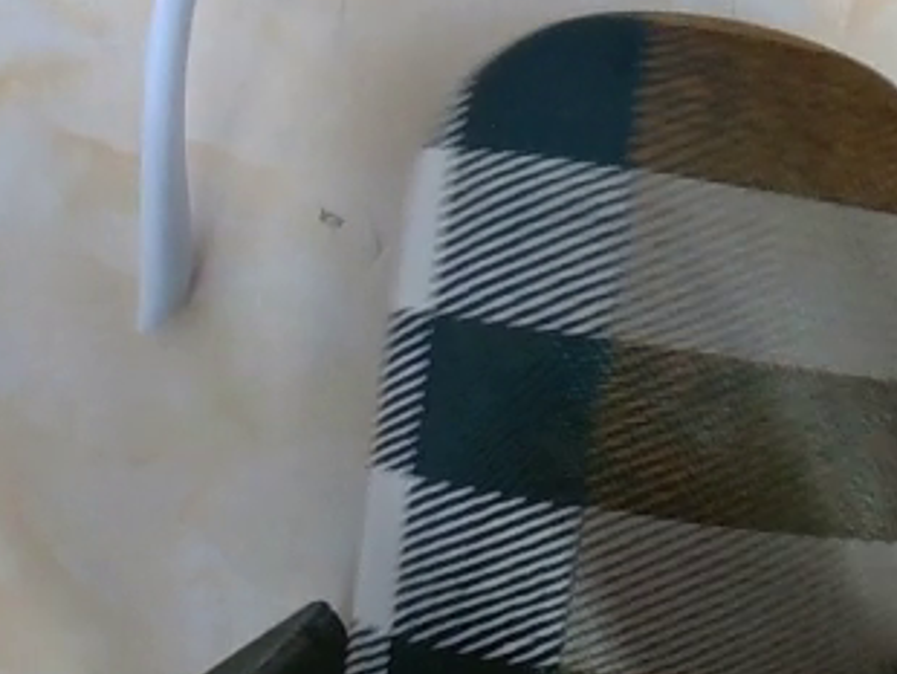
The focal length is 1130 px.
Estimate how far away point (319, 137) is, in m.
0.143
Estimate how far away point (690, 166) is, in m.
0.111
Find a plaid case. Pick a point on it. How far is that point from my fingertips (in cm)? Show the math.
Where the fingertips would meet: at (606, 639), depth ≈ 14.9 cm
Plaid case: at (672, 354), depth ≈ 11.1 cm
Ahead = object depth - fingertip depth = 11.1 - 14.9 = -3.8 cm
Right of the fingertips ≈ 0.6 cm
Down from the fingertips ≈ -3.3 cm
Total distance = sqrt(ahead^2 + right^2 + down^2) = sqrt((-3.8)^2 + 0.6^2 + (-3.3)^2) = 5.1 cm
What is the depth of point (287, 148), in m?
0.144
